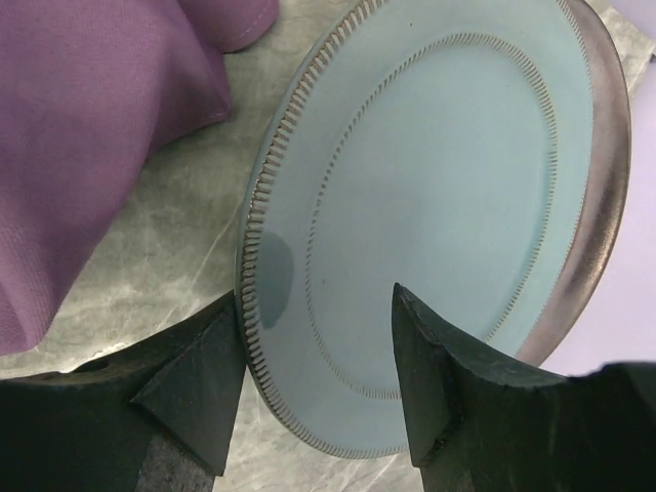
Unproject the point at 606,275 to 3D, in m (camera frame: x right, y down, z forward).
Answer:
(0.216, 0.025, 0.320)

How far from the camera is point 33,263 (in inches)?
3.22

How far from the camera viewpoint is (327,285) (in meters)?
0.156

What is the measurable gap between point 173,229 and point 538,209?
0.194 m

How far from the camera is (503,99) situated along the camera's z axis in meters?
0.184

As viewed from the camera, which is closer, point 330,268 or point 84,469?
point 84,469

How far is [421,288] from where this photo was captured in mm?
204

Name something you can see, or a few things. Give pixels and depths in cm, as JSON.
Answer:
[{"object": "teal plate", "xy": [431, 185], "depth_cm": 18.4}, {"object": "purple cloth", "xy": [92, 133], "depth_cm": 8.0}]

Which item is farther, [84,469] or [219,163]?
[219,163]

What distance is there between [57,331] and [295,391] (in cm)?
8.9

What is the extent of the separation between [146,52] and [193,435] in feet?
0.268

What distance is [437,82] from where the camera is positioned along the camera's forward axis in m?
0.158

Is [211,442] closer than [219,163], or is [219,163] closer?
[211,442]

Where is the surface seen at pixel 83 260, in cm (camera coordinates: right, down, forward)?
(-6.1, 0.4, 9.6)

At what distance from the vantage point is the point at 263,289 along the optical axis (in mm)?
123

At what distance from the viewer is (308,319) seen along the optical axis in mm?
149

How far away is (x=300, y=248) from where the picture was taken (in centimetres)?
13.5
